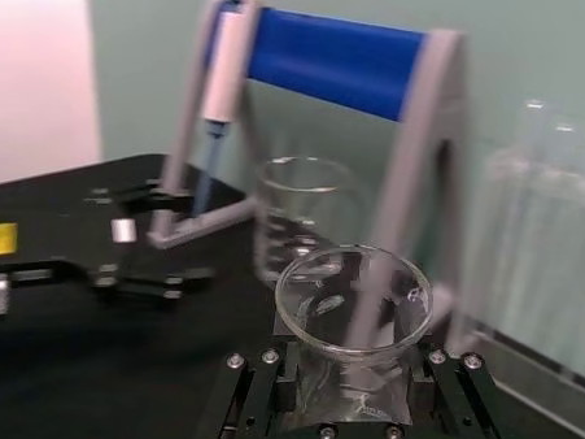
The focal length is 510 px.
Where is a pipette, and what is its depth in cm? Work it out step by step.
Position in the image: (241, 12)
Opposite edges: (205, 94), (238, 101)
Span in pixels = sqrt((238 - 205)^2 + (101 - 94)^2) = 34 px
Real span: about 3.2 cm
Depth = focal length * real span / span in pixels = 510 * 3.2 / 34 = 48.0 cm
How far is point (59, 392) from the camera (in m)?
0.376
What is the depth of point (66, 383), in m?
0.384
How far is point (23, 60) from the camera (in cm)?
91.3
